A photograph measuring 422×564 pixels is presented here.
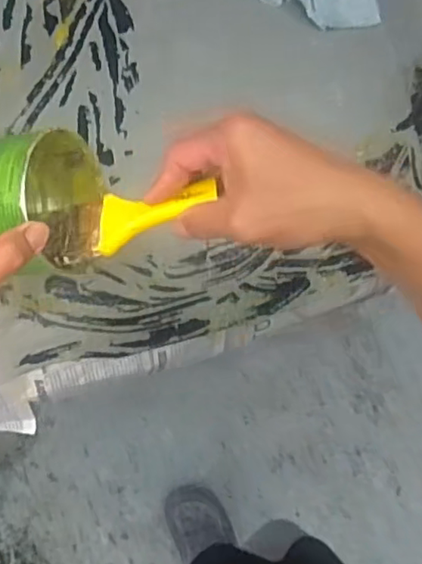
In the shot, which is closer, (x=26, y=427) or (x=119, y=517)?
(x=26, y=427)

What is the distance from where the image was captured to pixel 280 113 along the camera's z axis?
592 millimetres

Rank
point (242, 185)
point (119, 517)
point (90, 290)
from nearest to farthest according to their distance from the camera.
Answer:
point (242, 185)
point (90, 290)
point (119, 517)

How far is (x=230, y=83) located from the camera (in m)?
0.597

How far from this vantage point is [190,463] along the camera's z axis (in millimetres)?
1405

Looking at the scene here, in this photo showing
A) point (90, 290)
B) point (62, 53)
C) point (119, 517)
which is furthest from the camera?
point (119, 517)

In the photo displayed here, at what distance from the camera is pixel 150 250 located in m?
0.549

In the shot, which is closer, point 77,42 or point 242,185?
point 242,185

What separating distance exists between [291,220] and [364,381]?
1.241 m

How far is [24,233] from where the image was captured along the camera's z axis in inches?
14.20

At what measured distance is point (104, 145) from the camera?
563 mm

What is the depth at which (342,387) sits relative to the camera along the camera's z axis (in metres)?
1.509

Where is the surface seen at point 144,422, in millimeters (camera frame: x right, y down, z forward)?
(-154, 311, 1411)

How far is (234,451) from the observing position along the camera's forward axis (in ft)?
4.661

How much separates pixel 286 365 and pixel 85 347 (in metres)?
0.996

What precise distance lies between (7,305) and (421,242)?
35.1 cm

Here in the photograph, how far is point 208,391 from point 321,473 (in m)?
0.310

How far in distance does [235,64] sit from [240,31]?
4.7 centimetres

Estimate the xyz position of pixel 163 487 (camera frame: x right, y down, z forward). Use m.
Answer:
(-0.106, 0.439, 1.380)

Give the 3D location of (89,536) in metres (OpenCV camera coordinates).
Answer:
(-0.257, 0.523, 1.335)

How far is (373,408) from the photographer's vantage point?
150.6cm

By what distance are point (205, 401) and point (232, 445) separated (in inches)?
4.37

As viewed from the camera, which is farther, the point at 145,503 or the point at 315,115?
the point at 145,503
